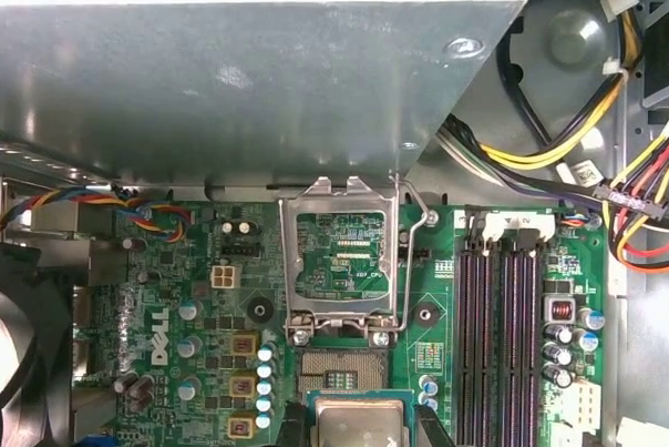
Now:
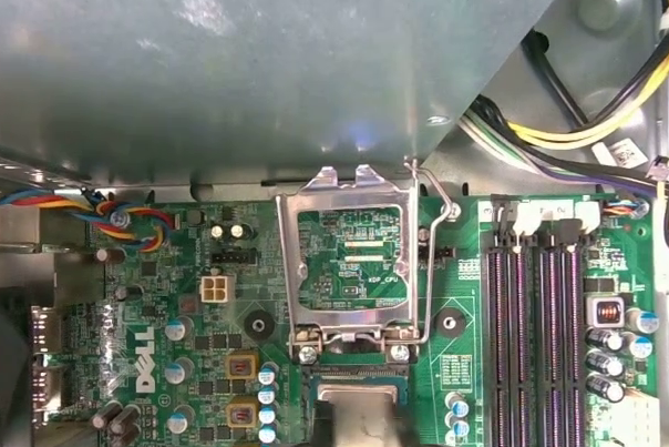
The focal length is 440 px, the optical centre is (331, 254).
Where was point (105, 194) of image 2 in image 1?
[131, 191]
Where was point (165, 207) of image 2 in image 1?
[183, 205]
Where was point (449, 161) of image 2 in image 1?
[431, 174]
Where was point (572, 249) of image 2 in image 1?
[533, 254]
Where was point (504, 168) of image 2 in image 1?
[479, 181]
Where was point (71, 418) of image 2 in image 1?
[94, 384]
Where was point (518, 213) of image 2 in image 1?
[487, 222]
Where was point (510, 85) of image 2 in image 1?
[487, 109]
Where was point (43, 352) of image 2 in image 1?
[73, 325]
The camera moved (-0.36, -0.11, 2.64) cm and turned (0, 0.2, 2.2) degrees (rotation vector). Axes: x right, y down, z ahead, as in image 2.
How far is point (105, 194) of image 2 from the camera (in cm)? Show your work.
Same point in image 1: (131, 191)
Lens distortion: small
Without the rotation = (131, 191) rotated by (0, -0.2, -2.2) degrees = (127, 199)
Parallax in x = 127 − 105 = 22 px
Pixels from centre = 127 − 331 = -204 px
Depth = (focal length × move right − pixels from centre × move ahead) ÷ parallax = (440 × (-0.36) − (-204) × 2.64) ÷ 22 = (-158.4 − (-538.56)) ÷ 22 = 380.16 ÷ 22 = 17.3 cm
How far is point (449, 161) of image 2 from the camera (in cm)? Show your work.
Same point in image 1: (431, 174)
Lens distortion: small
Without the rotation = (431, 174) rotated by (0, -0.2, -2.2) degrees = (426, 170)
Parallax in x = 426 − 449 = -23 px
Pixels from centre = 426 − 331 = 95 px
Depth = (focal length × move right − pixels from centre × move ahead) ÷ parallax = (440 × (-0.36) − 95 × 2.64) ÷ (-23) = (-158.4 − 250.8) ÷ (-23) = -409.2 ÷ (-23) = 17.8 cm
